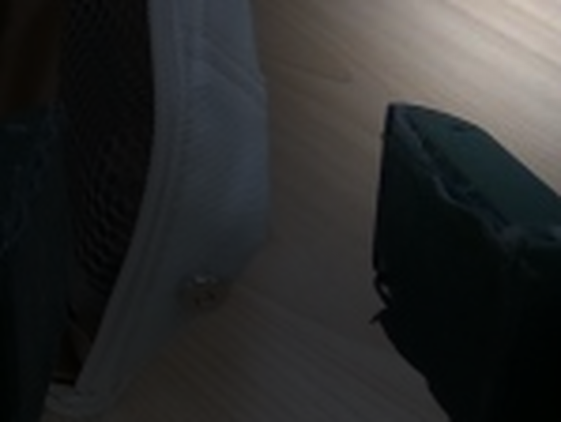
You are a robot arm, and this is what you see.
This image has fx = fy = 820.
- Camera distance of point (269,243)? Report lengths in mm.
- 250 mm.
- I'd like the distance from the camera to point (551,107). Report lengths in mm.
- 277 mm.
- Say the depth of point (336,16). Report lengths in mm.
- 290 mm.
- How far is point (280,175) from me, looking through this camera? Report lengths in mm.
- 260 mm.
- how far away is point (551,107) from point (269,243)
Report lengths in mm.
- 104 mm.
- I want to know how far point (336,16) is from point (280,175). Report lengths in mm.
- 68 mm.
